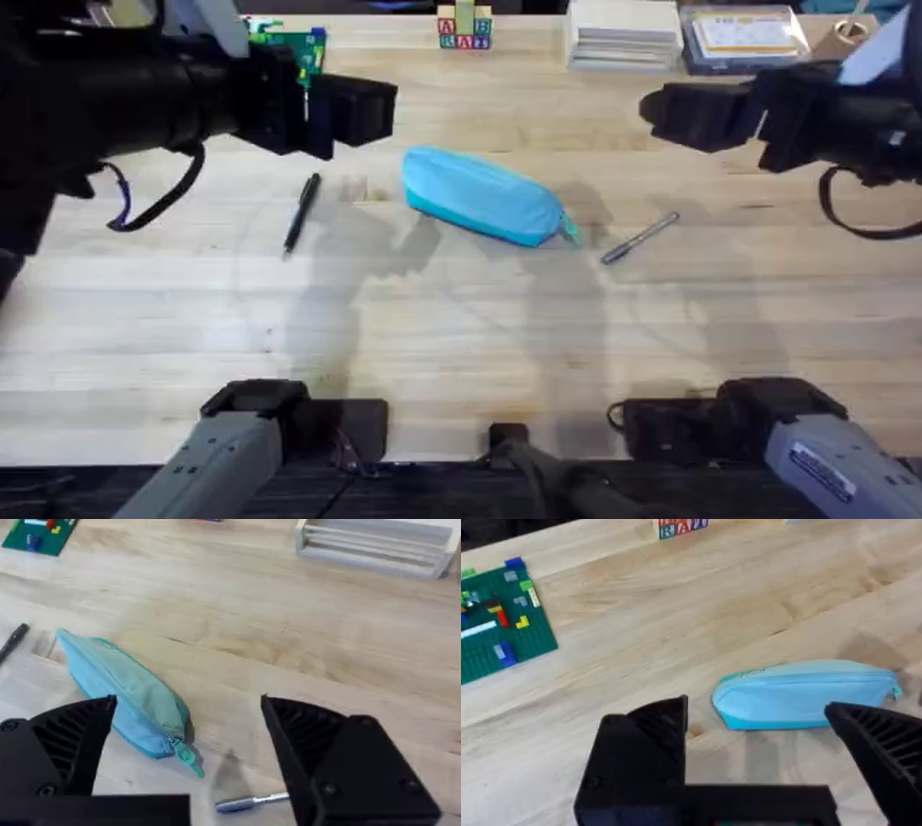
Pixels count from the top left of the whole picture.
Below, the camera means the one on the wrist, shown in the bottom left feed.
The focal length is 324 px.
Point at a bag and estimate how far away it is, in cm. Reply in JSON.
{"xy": [124, 703], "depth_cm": 36.7}
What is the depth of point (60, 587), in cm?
59.9
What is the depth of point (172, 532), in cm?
56.9
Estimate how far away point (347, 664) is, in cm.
40.5
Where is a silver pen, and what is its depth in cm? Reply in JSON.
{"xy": [254, 802], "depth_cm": 37.4}
